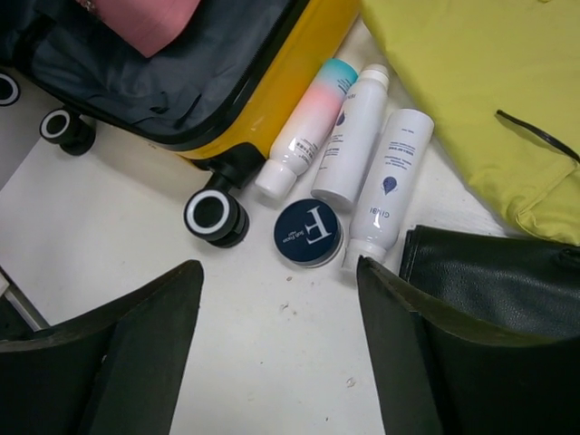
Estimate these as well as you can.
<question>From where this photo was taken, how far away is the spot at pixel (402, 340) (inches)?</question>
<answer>3.6</answer>
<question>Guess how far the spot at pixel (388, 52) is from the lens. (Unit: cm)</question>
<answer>35.7</answer>
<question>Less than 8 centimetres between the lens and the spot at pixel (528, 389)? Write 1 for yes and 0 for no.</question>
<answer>1</answer>
